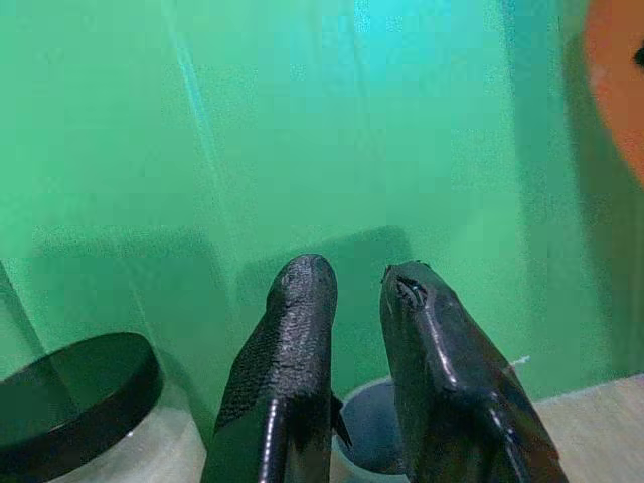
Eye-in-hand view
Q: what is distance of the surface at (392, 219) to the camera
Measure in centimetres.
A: The camera is 30.2 centimetres from the surface at (392, 219).
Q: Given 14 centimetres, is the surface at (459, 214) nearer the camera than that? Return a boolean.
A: False
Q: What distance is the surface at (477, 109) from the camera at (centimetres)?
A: The camera is 28.7 centimetres from the surface at (477, 109).
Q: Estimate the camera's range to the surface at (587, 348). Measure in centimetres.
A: Its depth is about 34.4 centimetres.
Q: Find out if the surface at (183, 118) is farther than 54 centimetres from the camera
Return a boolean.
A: False
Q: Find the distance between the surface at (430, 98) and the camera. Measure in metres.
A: It's roughly 0.282 metres from the lens.
